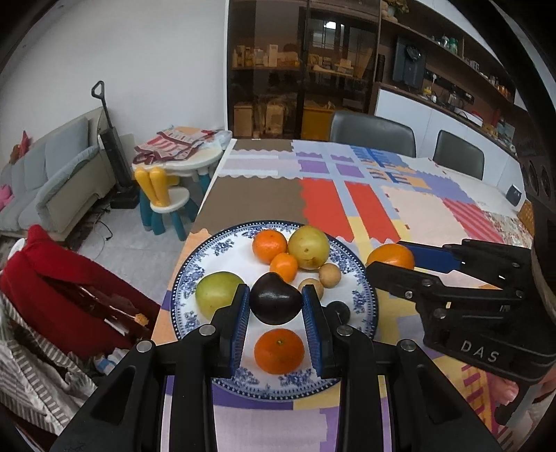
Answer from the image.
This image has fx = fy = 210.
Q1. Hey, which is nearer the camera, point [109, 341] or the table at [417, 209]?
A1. Point [109, 341]

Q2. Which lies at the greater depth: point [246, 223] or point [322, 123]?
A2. Point [322, 123]

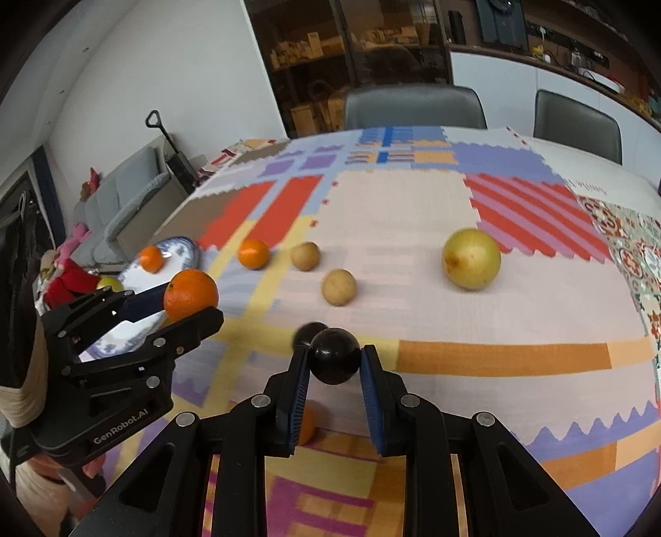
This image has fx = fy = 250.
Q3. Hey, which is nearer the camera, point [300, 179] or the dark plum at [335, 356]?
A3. The dark plum at [335, 356]

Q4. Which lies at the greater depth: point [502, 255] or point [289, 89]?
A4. Point [289, 89]

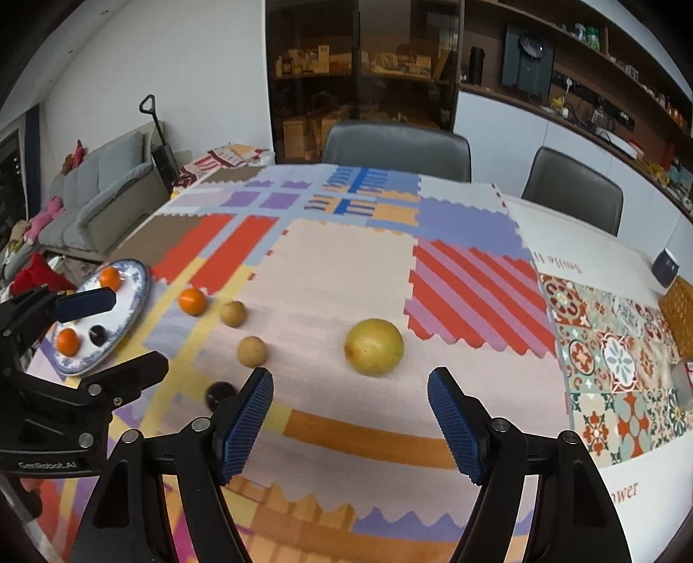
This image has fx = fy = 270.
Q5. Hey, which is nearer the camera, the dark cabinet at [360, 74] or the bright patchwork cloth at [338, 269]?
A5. The bright patchwork cloth

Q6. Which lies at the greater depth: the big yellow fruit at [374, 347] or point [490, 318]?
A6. Point [490, 318]

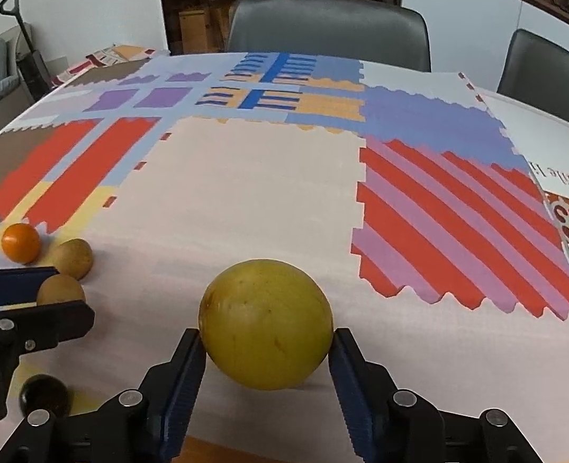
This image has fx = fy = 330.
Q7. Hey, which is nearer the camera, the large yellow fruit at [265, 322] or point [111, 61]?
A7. The large yellow fruit at [265, 322]

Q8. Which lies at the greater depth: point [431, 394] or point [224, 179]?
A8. Point [224, 179]

